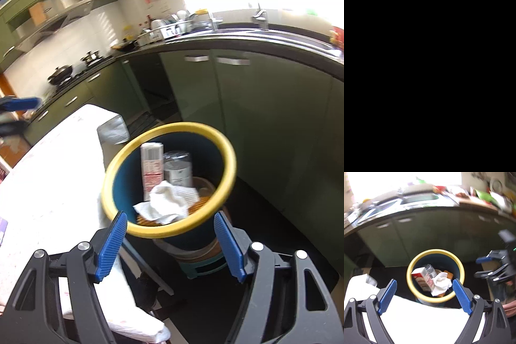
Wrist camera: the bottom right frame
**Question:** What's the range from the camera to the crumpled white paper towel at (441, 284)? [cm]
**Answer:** The depth is 33.3 cm.

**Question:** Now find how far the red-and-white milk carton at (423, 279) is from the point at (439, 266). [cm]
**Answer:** Around 16.0 cm.

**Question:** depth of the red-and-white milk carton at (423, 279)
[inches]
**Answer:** It's 12.4 in away.

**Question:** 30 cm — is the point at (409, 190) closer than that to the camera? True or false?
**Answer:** false

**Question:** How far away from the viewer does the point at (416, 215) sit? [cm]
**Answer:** Roughly 49.3 cm.

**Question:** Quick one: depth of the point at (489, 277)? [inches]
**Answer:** That's 6.3 in.

